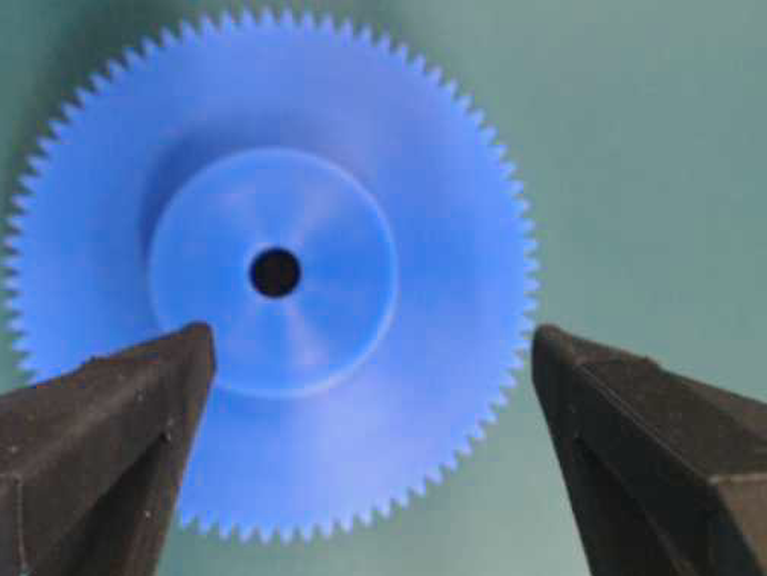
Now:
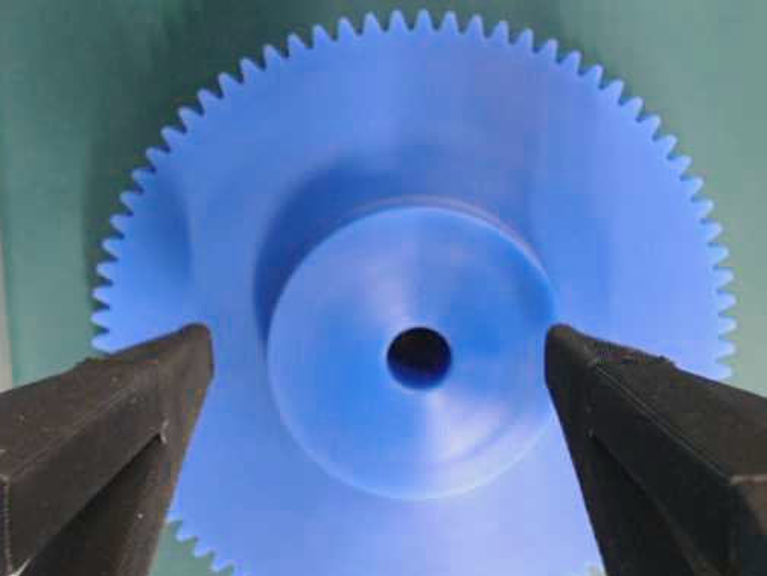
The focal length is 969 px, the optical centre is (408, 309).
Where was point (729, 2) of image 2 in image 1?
[510, 16]
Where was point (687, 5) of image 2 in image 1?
[477, 19]
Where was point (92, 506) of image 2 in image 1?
on the gripper
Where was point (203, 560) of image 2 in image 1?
hidden
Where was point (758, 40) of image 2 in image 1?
[536, 43]
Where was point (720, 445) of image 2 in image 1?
on the gripper
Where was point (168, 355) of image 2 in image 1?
on the gripper
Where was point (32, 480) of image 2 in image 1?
on the gripper
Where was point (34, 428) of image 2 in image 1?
on the gripper
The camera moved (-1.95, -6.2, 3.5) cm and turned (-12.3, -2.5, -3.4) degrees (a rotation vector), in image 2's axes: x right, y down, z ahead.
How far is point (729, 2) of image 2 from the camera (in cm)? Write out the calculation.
Same point in image 1: (510, 16)
Lens distortion: small
Corrected for the turn = (510, 16) rotated by (12.3, 2.5, 3.4) degrees = (591, -225)
Parallax in y = -225 − 2 = -227 px
Pixels from centre = -225 − 309 = -534 px
Depth = (focal length × move down − pixels from centre × move ahead) / parallax = (969 × (-6.2) − (-534) × 3.5) / (-227) = (-6007.8 − (-1869)) / (-227) = -4138.8 / (-227) = 18.2 cm
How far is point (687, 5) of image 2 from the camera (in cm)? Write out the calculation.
Same point in image 1: (477, 19)
Lens distortion: small
Corrected for the turn = (477, 19) rotated by (12.3, 2.5, 3.4) degrees = (554, -223)
Parallax in y = -223 − 5 = -228 px
Pixels from centre = -223 − 309 = -532 px
Depth = (focal length × move down − pixels from centre × move ahead) / parallax = (969 × (-6.2) − (-532) × 3.5) / (-228) = (-6007.8 − (-1862)) / (-228) = -4145.8 / (-228) = 18.2 cm
